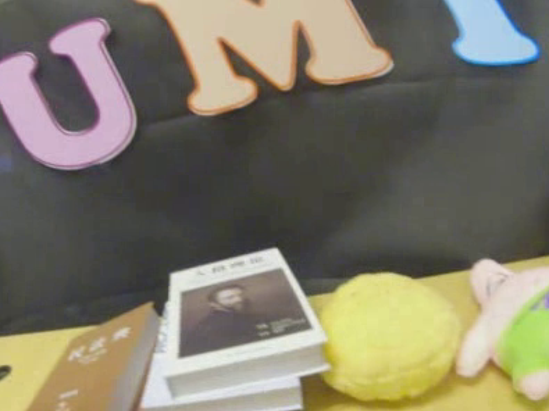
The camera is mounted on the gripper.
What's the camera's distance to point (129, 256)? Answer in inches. 36.3 in
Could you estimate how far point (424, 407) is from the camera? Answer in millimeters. 446 mm
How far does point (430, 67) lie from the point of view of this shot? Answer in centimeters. 76.6 cm
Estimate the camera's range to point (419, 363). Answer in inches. 17.3 in
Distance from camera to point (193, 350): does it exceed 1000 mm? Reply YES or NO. NO
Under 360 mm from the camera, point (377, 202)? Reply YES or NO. NO
